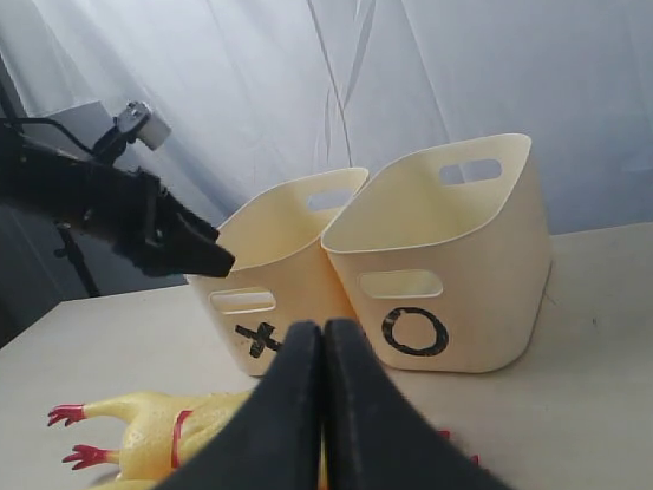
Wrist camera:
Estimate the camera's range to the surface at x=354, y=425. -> 8.0cm
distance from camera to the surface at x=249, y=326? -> 61.8cm
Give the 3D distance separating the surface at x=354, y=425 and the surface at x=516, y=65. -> 76.5cm
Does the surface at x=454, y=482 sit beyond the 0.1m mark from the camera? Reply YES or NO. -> NO
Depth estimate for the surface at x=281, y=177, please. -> 103.4cm
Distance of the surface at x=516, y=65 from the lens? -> 75.6cm
